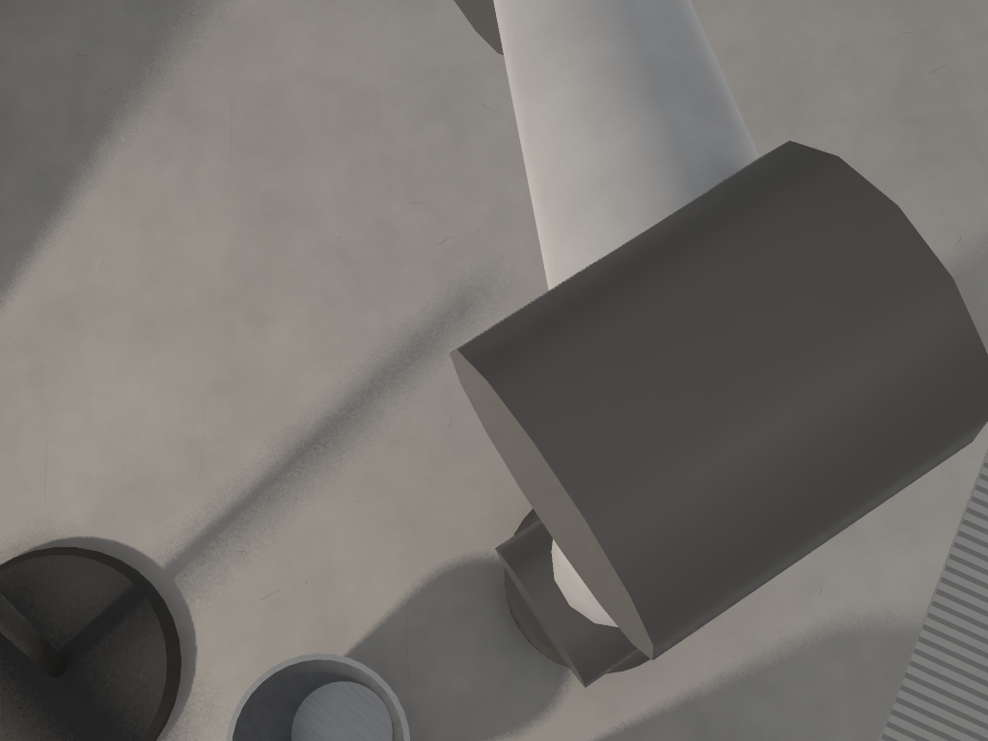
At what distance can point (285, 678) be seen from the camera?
63.2 centimetres

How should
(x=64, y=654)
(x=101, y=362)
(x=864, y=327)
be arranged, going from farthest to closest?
(x=101, y=362) → (x=64, y=654) → (x=864, y=327)

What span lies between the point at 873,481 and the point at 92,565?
55.5 centimetres

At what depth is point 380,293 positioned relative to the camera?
758mm

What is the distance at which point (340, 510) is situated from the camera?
729 millimetres

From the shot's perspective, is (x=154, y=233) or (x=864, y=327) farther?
(x=154, y=233)

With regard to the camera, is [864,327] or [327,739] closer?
[864,327]

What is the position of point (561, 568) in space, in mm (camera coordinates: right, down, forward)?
(28, 83, 509)

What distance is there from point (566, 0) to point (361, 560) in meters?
0.44

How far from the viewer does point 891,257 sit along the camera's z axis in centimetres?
24.4

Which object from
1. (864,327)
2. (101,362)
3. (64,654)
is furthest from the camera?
(101,362)

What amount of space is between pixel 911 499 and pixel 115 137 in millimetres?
547

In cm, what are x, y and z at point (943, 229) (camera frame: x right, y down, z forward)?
(28.5, -9.0, 76.9)

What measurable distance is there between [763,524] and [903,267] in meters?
0.06

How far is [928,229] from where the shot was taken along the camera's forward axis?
0.77 meters

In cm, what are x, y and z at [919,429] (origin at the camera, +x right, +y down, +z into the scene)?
(8.8, 1.2, 25.1)

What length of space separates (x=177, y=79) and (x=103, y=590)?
0.33m

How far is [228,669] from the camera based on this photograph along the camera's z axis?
708 mm

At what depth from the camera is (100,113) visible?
0.78 meters

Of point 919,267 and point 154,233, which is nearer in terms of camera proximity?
point 919,267

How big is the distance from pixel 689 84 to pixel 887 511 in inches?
18.72

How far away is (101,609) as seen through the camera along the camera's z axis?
0.70 m

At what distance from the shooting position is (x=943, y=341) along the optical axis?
245 millimetres
